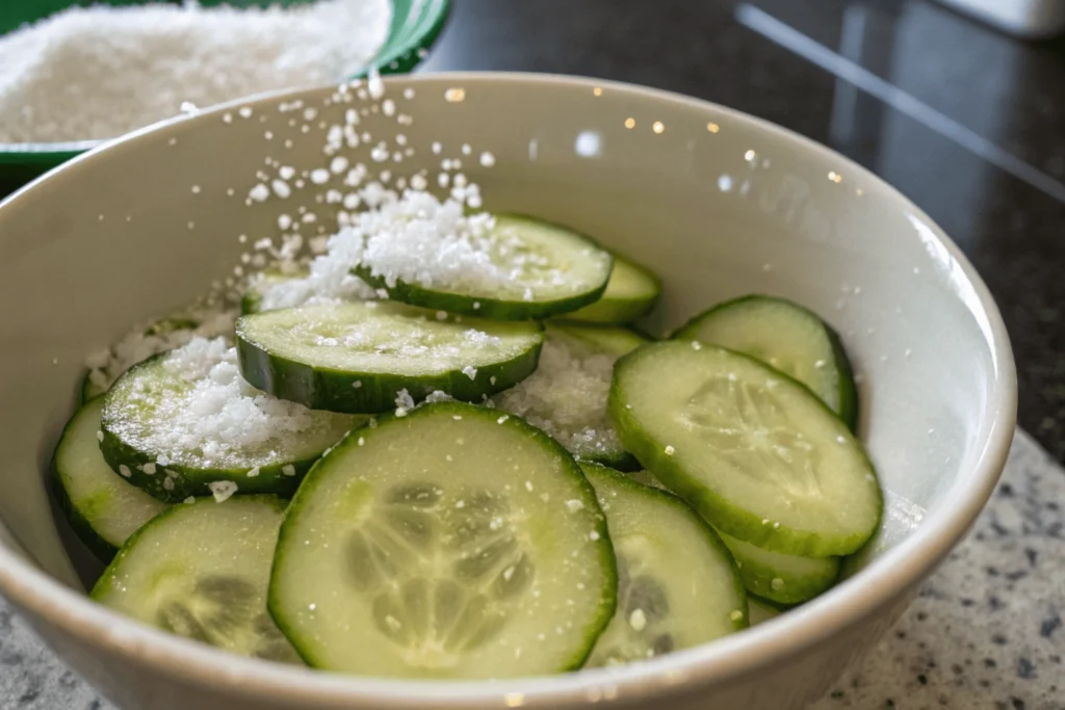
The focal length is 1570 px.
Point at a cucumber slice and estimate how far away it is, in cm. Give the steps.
Pixel: (445, 552)
Endpoints: (276, 559), (608, 546)
Span in the image = sqrt((608 - 276)**2 + (559 - 546)**2) = 332 px
Actual span ~ 4.6 cm
Distance = focal length * actual span / span in the image = 1570 * 4.6 / 332 = 21.8 cm
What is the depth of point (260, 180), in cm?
29.4
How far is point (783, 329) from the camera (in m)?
0.280
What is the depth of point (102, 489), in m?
0.245
